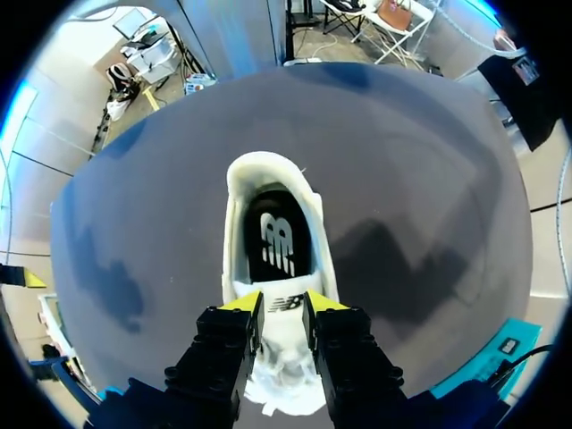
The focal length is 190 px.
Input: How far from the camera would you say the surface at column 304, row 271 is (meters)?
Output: 0.170 meters
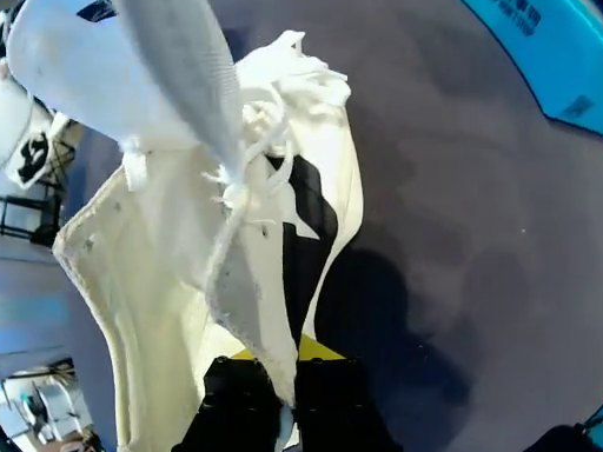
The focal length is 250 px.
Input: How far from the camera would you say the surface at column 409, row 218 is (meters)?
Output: 0.164 meters
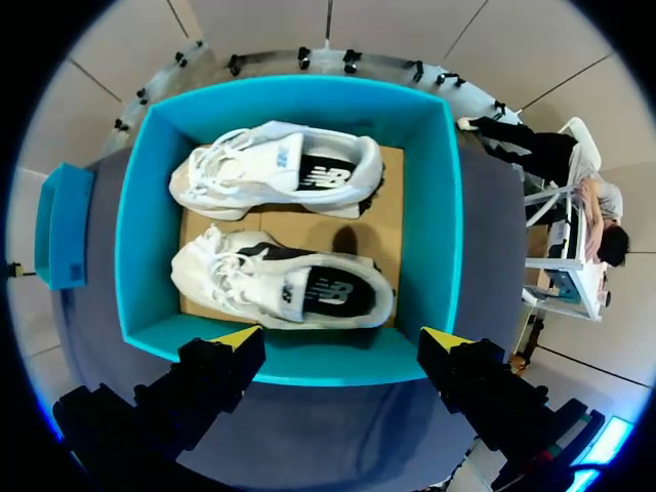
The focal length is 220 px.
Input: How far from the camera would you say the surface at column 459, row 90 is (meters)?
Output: 1.182 meters
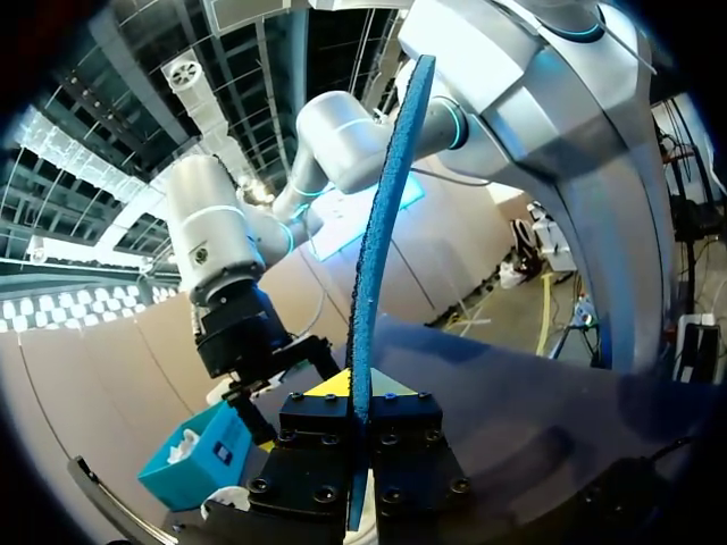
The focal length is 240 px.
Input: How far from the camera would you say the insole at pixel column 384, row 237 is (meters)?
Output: 0.072 meters
